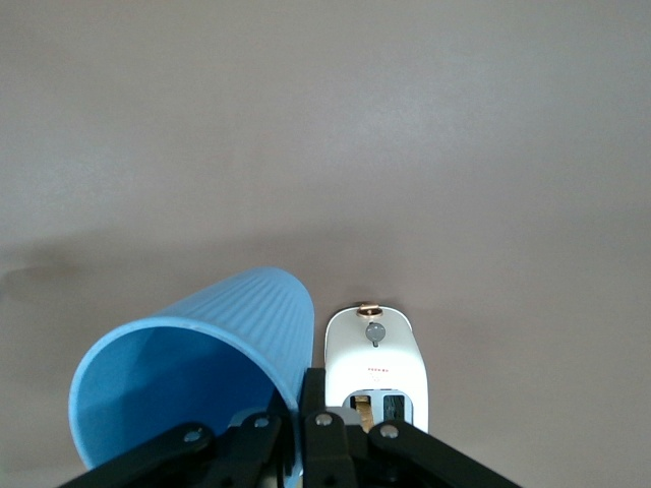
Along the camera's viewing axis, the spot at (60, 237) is 0.634 m out.
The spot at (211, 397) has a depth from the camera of 0.191 m.
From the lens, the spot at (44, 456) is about 0.723 m away.
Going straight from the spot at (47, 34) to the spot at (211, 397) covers 0.647 m.
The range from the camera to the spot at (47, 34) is 0.572 m.
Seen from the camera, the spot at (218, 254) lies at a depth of 0.627 m.
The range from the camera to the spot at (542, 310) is 0.619 m.
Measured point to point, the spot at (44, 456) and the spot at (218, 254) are 0.524 m apart.
